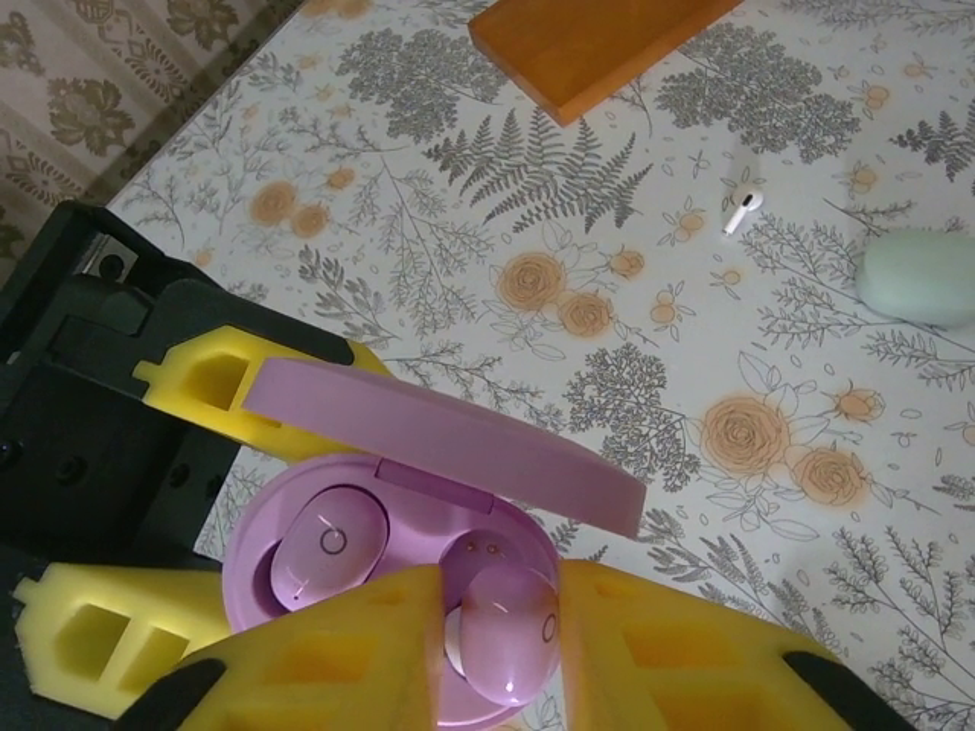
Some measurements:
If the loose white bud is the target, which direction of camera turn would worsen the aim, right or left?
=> Left
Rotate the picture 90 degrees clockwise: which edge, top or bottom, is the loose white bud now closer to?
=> Bottom
